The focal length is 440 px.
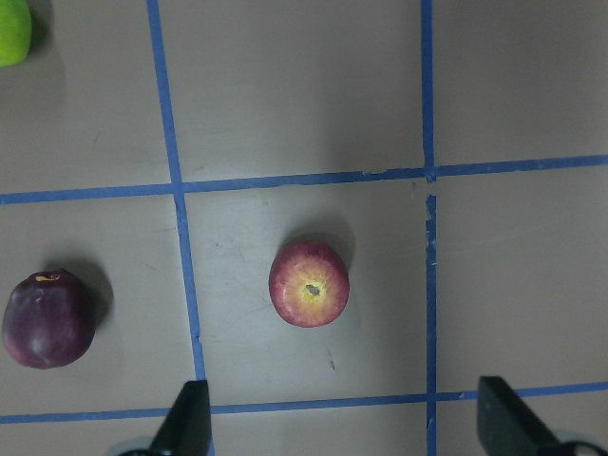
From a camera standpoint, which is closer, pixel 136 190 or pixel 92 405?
pixel 136 190

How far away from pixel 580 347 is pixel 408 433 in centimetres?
20.2

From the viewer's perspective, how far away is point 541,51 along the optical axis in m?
0.391

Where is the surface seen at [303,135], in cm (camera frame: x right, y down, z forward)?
(-0.3, -8.7, 40.8)

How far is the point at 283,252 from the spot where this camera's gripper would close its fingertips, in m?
0.242

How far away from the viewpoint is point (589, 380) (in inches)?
18.27

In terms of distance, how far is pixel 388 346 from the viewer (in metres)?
0.456

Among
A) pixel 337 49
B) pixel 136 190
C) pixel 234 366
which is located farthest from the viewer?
pixel 234 366

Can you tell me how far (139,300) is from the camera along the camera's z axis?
44.4 centimetres

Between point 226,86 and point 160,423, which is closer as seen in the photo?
point 226,86

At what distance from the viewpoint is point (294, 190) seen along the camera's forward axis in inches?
16.52

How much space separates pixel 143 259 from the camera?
435 millimetres

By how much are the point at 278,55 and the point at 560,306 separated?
370 mm

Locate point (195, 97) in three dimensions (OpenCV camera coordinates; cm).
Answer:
(-10.1, -12.0, 40.0)

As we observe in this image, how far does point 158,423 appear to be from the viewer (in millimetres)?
476

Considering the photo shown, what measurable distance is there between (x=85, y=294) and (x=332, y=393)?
0.879 ft

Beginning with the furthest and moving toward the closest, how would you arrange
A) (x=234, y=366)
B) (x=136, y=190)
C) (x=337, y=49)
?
1. (x=234, y=366)
2. (x=136, y=190)
3. (x=337, y=49)

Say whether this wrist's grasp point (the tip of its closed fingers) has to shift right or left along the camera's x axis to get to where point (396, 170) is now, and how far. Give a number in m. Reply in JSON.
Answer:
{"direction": "right", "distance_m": 0.072}

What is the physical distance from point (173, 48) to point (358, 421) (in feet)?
1.362

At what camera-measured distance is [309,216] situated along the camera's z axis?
0.425m

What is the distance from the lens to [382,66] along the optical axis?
395mm

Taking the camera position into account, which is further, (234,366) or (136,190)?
(234,366)

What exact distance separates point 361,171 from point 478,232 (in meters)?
0.129

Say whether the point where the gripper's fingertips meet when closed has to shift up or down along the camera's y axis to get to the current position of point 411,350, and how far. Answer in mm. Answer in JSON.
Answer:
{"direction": "down", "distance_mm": 67}

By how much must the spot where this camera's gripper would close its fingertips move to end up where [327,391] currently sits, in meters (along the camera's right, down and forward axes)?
(0.010, 0.115, 0.307)

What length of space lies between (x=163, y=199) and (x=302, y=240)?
13.9cm

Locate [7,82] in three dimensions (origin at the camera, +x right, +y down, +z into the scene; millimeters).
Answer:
(-271, -134, 397)
